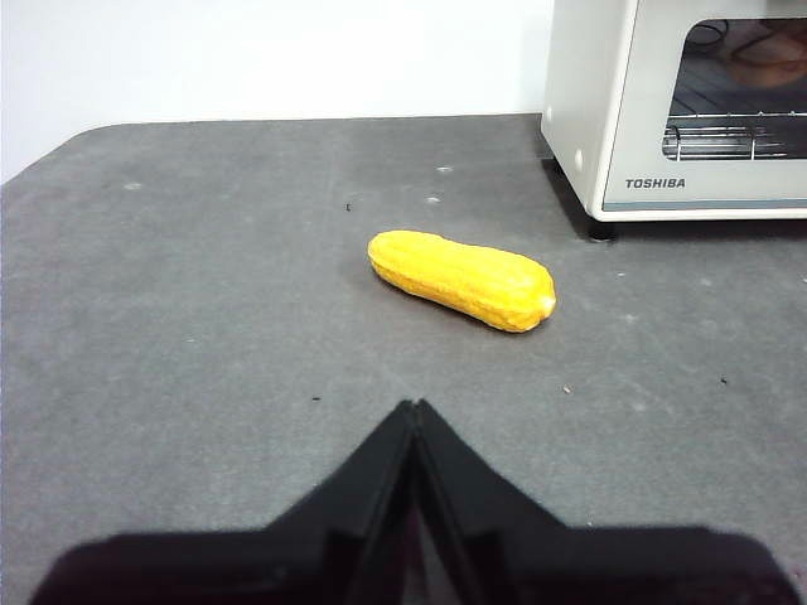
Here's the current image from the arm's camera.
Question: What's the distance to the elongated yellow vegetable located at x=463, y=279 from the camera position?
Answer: 34.0 centimetres.

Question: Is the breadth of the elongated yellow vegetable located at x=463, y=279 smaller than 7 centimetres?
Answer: Yes

